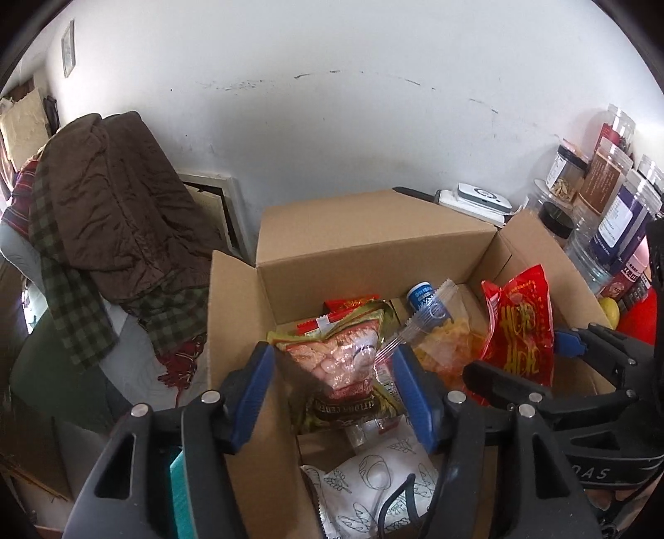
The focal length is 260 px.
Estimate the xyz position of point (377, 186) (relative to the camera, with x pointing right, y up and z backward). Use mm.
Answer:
(92, 186, -474)

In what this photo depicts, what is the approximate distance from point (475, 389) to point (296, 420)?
4.58 inches

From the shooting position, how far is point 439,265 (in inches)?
9.10

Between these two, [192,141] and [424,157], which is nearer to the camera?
[424,157]

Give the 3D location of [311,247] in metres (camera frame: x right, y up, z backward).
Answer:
(-0.015, 0.025, -0.190)

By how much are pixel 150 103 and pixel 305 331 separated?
0.878 m

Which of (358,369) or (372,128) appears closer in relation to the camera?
(358,369)

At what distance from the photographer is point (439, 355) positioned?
173 millimetres

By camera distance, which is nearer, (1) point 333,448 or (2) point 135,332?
(1) point 333,448

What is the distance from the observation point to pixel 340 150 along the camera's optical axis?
1.473 ft

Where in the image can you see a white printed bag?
[374,489]

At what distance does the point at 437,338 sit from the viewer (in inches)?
7.27

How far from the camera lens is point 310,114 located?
41.2cm

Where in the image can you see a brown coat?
[111, 199]

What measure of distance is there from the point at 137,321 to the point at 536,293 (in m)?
0.708

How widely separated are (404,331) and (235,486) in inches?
6.84

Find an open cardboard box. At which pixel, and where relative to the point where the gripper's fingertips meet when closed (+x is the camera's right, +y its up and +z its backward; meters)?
[374,231], offset (0.038, 0.077, -0.083)

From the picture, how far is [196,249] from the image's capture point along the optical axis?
0.596m

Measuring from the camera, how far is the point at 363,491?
0.114 metres

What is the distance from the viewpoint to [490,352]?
0.496 feet
